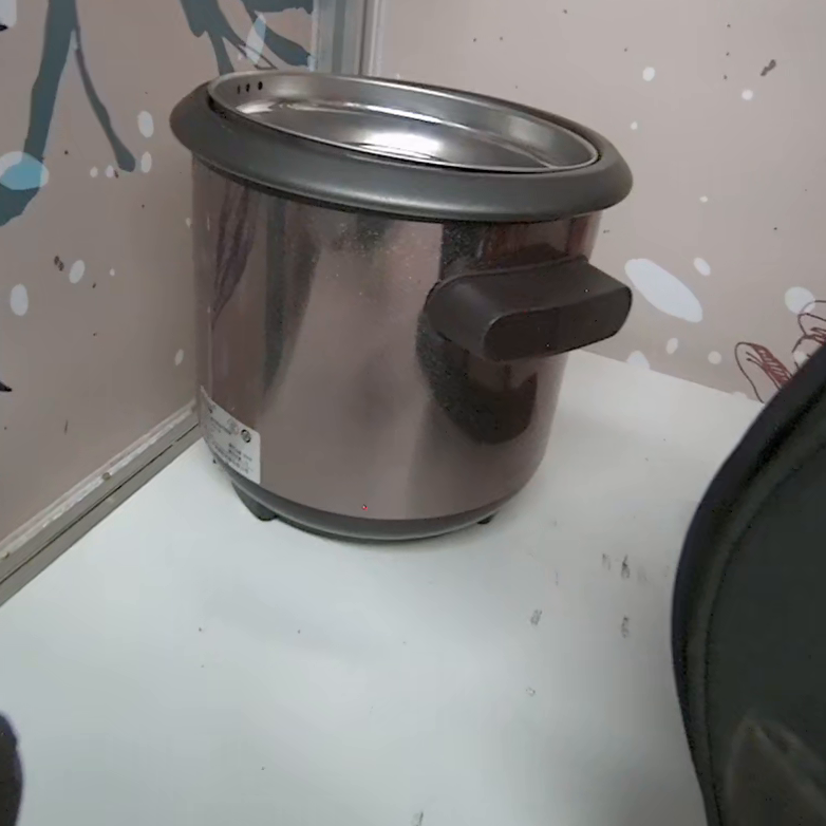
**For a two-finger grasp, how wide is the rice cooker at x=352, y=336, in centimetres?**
18.0

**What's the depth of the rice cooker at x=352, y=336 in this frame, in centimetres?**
27.2

